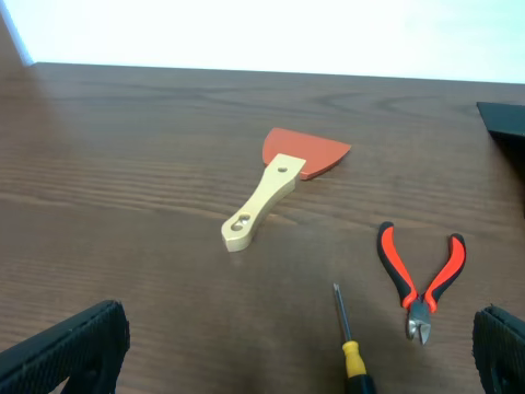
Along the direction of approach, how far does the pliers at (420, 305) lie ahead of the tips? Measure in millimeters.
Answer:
Estimated 123 millimeters.
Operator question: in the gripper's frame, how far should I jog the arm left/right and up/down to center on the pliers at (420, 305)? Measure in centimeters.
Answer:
In the gripper's frame, pointing the fingers straight at the pliers at (420, 305) calls for a shift of 8.5 centimeters to the right and 10.8 centimeters down.
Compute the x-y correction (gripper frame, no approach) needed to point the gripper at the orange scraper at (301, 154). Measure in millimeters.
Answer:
The gripper should go 1 millimeter to the left and 56 millimeters down.
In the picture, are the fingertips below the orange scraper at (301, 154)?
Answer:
Yes.
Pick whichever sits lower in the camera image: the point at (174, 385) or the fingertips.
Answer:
In the camera image, the point at (174, 385) appears lower than the fingertips.
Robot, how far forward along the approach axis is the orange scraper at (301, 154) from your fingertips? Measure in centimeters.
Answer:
About 29.7 centimeters along the axis.
